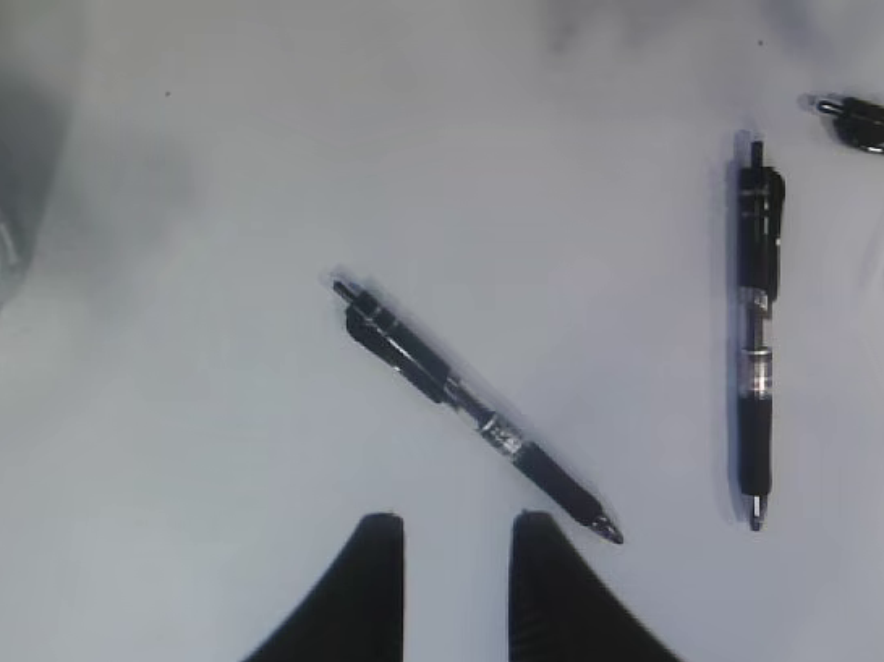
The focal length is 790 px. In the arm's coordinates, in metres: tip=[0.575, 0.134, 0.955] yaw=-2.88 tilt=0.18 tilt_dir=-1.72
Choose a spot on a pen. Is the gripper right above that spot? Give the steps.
Pen: pixel (373, 324)
Spot straight below the gripper: (419, 355)
Error right in the picture ≈ -0.017 m
Error up in the picture ≈ 0.011 m
Picture right, in the arm's axes = (cos(yaw), sin(yaw)) = (cos(-2.88), sin(-2.88)) = (-0.966, -0.259)
Picture up, in the arm's axes = (-sin(yaw), cos(yaw)) = (0.259, -0.966)
Move = error right × picture right + error up × picture up = -0.017 × (-0.966, -0.259) + 0.011 × (0.259, -0.966) = (0.019, -0.006) m
Target = tip + move = (0.575, 0.134) + (0.019, -0.006) = (0.594, 0.128) m
Length of the move = √(0.019² + (-0.006)²) = 0.01992 m
Lined up (within 0.02 m)? 0.01992 < 0.02, so yes
